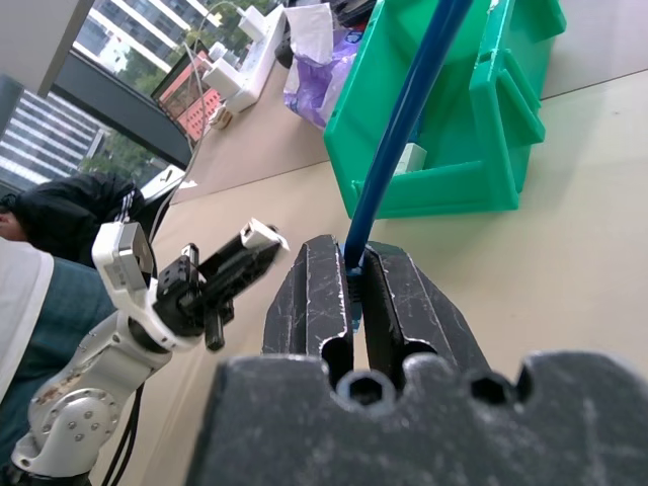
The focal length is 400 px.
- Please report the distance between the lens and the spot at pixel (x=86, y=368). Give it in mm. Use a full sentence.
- Measured from the camera, the spot at pixel (x=86, y=368) is 314 millimetres away.
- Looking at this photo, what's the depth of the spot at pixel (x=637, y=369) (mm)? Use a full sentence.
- The depth at the spot at pixel (x=637, y=369) is 160 millimetres.
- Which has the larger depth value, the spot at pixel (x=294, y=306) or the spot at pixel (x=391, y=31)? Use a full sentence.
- Of the spot at pixel (x=294, y=306) and the spot at pixel (x=391, y=31), the more remote from the camera is the spot at pixel (x=391, y=31).
